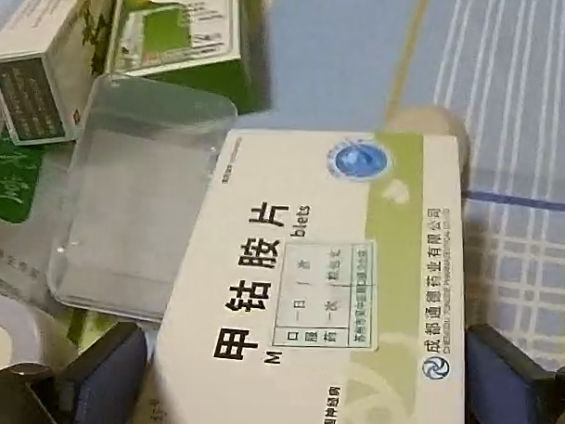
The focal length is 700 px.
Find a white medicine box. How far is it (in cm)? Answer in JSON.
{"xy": [334, 310], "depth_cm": 14.2}
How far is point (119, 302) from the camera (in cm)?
23.1
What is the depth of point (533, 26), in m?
0.293
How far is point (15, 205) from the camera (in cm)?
22.6
